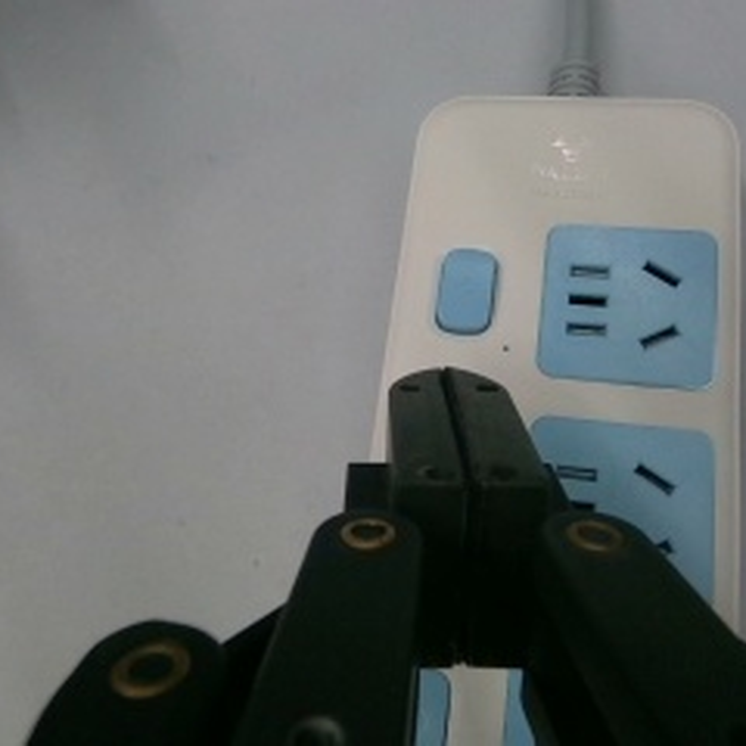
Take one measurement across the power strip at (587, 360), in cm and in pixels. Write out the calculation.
Physical size ≈ 6.9 cm
Edge pixels: (386, 360), (738, 360)
Apparent size = 738 - 386 = 352 px
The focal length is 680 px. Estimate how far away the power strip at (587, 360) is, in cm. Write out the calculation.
Depth = focal length × physical size / apparent size = 680 × 6.9 / 352 = 13.3 cm
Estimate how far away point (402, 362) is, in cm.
14.2
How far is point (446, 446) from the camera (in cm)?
8.0
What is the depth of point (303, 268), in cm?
18.5
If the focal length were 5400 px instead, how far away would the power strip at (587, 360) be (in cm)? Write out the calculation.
Depth = focal length × physical size / apparent size = 5400 × 6.9 / 352 = 105.9 cm
